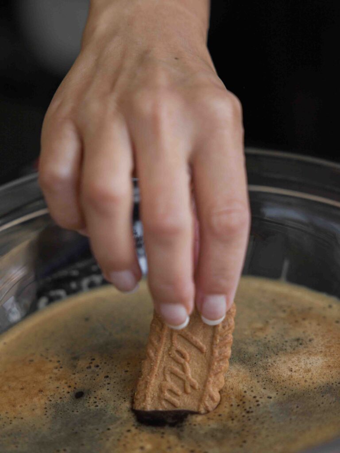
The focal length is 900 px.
<question>what is distance of the rectangular cookie near [185, 365] to the camera
Reply in plain English.</question>
<answer>Depth: 32.7 centimeters.</answer>
<question>5 centimeters wide hole, the rectangular cookie near [185, 365] pass or not
Write 1 for yes and 0 for no.</question>
<answer>1</answer>
